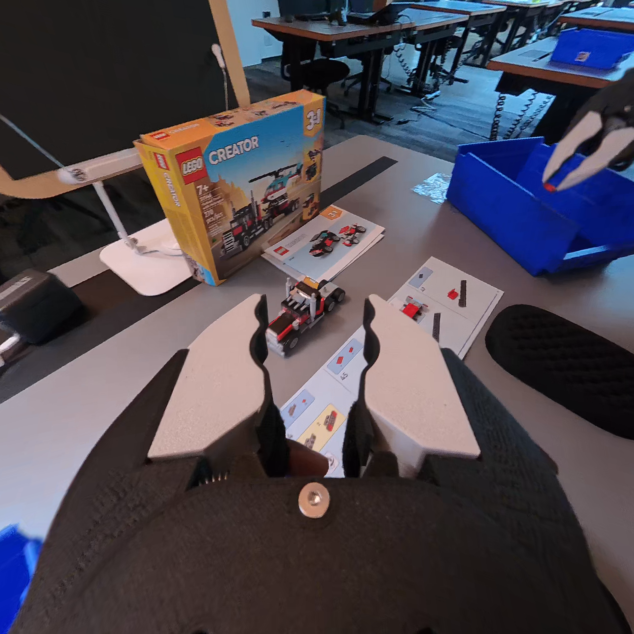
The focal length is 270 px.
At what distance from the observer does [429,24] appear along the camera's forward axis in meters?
2.417

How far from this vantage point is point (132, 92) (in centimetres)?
29.9

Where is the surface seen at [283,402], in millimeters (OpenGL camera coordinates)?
(-38, -97, -301)

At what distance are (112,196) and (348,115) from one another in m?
2.564

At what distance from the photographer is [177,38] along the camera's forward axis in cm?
31.4

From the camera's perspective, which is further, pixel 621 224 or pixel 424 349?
pixel 621 224

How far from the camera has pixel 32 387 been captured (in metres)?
0.301

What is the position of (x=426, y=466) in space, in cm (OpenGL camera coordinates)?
(2.5, -3.4, -6.1)

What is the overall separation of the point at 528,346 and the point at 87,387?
1.744 feet

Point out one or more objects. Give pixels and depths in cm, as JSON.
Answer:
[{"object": "toy truck", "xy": [303, 315], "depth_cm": 32.7}, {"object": "grey tabletop", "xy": [86, 394], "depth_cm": 29.9}]

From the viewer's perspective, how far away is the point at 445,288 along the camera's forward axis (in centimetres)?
42.2

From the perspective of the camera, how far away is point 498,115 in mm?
1789

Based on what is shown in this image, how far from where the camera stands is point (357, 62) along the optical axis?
3.795m

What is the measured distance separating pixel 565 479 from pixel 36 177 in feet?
2.004

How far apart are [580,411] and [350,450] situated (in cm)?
26.5

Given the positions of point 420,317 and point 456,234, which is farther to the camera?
point 456,234

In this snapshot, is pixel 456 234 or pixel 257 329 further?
pixel 456 234

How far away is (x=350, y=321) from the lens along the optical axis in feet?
1.234
